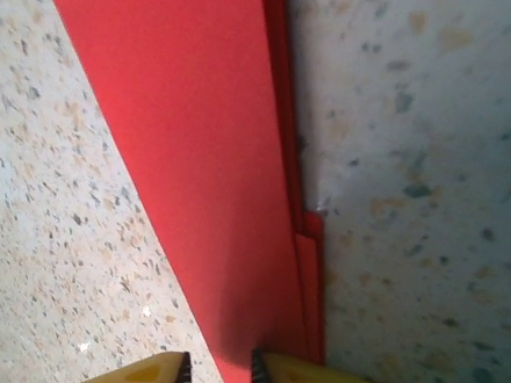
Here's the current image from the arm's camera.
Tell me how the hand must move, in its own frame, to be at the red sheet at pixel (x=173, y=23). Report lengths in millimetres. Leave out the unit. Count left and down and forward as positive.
[+8, -66, +10]

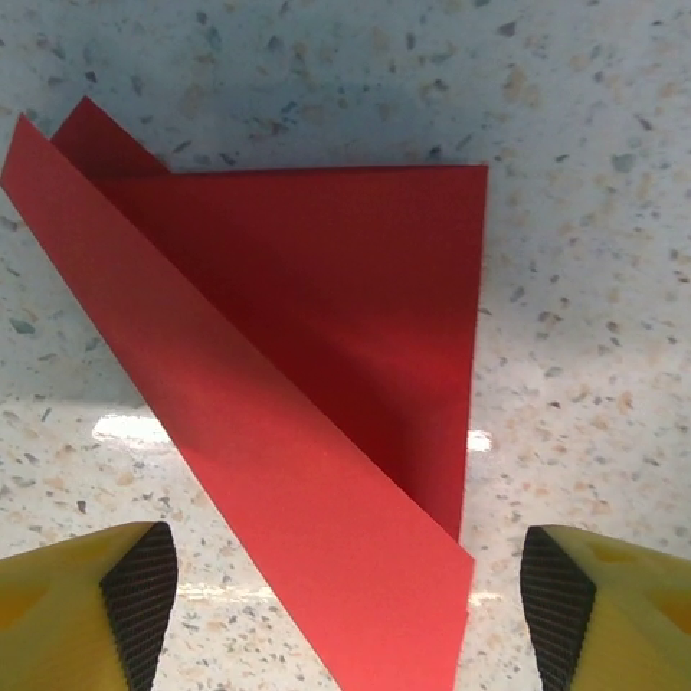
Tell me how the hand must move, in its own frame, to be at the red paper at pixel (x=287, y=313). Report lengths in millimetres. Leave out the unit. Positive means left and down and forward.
[+12, -30, +28]

